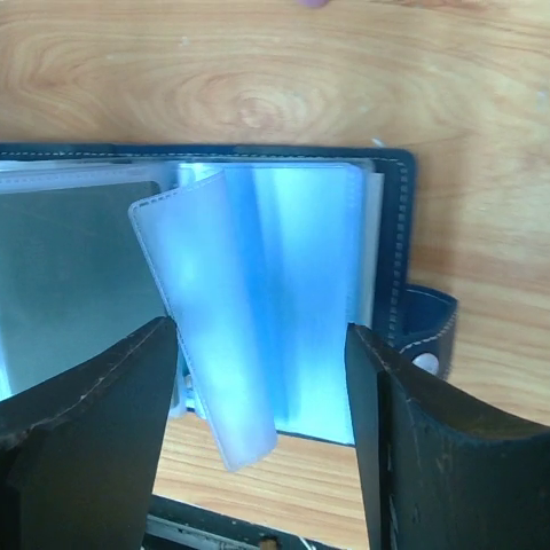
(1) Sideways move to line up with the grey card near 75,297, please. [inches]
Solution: 2.3 in left.
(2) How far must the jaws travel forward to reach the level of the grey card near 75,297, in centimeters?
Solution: About 1.0 cm.
